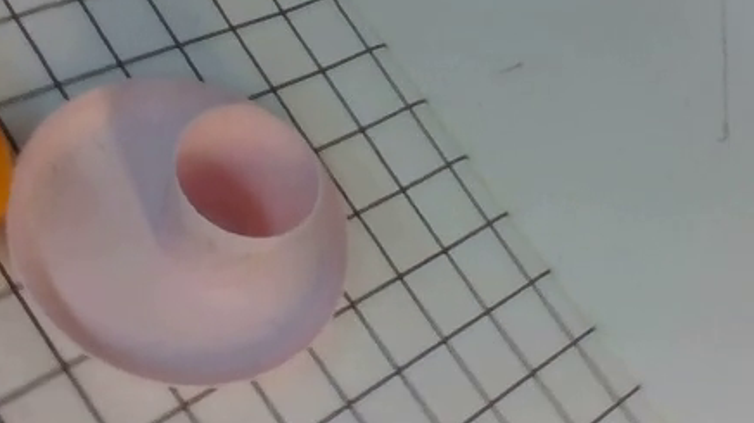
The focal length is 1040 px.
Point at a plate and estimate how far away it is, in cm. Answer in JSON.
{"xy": [101, 278], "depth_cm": 56.7}
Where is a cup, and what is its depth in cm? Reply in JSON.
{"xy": [249, 180], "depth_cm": 61.4}
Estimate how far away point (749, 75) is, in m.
0.508
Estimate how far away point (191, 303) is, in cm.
58.2
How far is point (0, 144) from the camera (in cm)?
53.8
